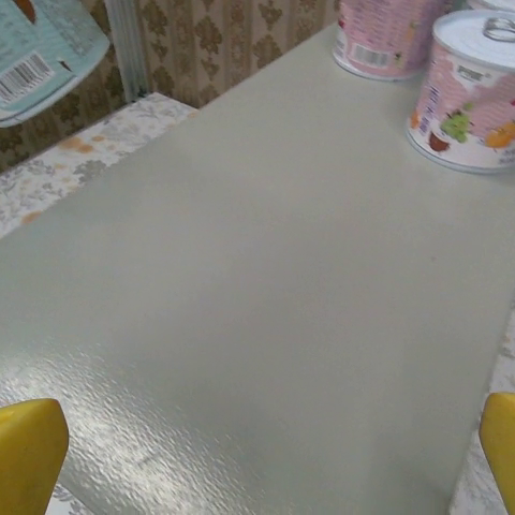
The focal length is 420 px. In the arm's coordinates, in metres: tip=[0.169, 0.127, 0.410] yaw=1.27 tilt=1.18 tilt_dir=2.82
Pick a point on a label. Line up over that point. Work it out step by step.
Label: pixel (14, 48)
Where the gripper would land: (267, 478)
Offset right in the picture ≈ -0.110 m
Offset up in the picture ≈ 0.153 m
Picture right, in the arm's axes = (cos(yaw), sin(yaw)) = (cos(1.27), sin(1.27)) = (0.296, 0.955)
Picture up, in the arm's axes = (-sin(yaw), cos(yaw)) = (-0.955, 0.296)
Move = offset right · picture right + offset up · picture up = -0.110 · (0.296, 0.955) + 0.153 · (-0.955, 0.296) = (-0.179, -0.060) m
New position = tip + move = (0.169, 0.127) + (-0.179, -0.060) = (-0.010, 0.067) m
Distance to move = √((-0.179)² + (-0.060)²) = 0.189 m
Lined up already (within 0.02 m)? 0.189 ≥ 0.02, so no
